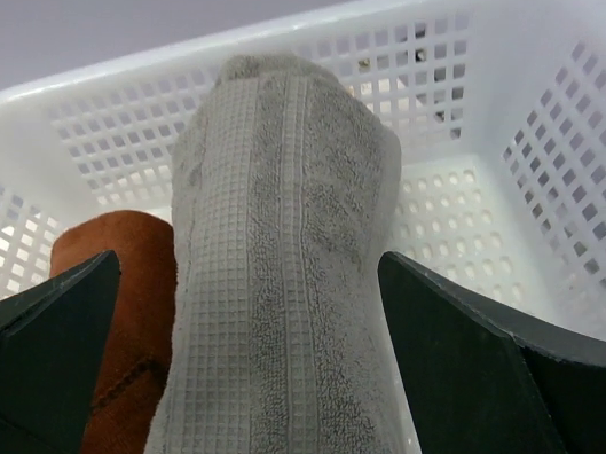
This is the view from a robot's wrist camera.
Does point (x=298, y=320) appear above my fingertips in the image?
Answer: No.
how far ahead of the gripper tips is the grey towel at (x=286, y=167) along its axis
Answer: Something like 5.3 centimeters.
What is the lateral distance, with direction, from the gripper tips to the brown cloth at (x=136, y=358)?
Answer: Close to 5.0 centimeters to the left.
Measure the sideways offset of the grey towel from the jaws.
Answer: Just about 1.6 centimeters to the right.
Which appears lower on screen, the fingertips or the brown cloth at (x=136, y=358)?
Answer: In the picture, the brown cloth at (x=136, y=358) appears lower than the fingertips.
